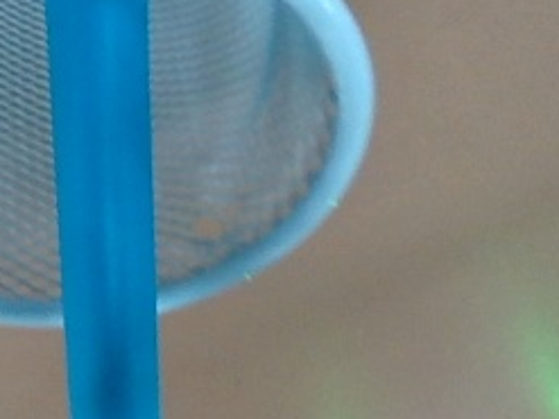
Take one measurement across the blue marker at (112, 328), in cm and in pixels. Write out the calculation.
True span ≈ 1.4 cm
Endpoints: (63, 330), (156, 327)
Apparent span = √((156 - 63)² + (330 - 327)²) = 93 px
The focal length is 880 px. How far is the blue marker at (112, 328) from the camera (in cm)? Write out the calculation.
Distance from the camera = focal length · true span / apparent span = 880 · 1.4 / 93 = 13.2 cm
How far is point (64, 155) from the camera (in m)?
0.12
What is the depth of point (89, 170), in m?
0.12
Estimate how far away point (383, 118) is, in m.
0.27
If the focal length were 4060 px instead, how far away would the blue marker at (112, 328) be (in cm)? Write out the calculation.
Distance from the camera = focal length · true span / apparent span = 4060 · 1.4 / 93 = 61.1 cm
